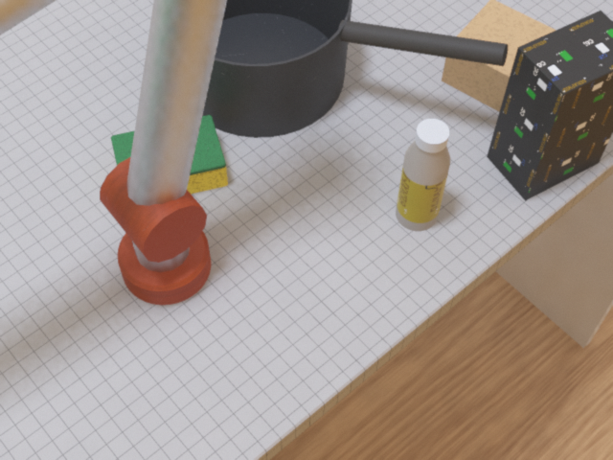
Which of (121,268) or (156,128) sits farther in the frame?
(121,268)

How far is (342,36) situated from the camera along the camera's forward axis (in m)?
0.931

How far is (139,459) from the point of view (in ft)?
2.595

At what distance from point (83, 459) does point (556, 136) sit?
0.530 metres

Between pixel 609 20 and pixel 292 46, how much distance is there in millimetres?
367

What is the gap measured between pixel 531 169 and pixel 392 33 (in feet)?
0.644

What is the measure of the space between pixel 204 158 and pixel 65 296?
0.641 ft

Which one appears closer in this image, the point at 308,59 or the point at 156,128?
the point at 156,128

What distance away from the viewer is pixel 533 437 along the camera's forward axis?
1.647 m

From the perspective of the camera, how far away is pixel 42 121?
3.286 feet

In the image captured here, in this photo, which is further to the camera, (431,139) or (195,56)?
(431,139)

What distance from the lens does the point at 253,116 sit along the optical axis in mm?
960

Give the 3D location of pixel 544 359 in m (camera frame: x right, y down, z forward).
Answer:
(0.457, 0.249, 1.733)

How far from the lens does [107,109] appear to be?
1012mm

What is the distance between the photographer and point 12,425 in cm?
80.7

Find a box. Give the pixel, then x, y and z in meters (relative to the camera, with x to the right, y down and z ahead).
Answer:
(556, 106), at (0.230, -0.113, 0.827)

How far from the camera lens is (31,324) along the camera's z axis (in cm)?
86.3

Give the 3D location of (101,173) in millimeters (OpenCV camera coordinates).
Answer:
(-219, -60, 962)
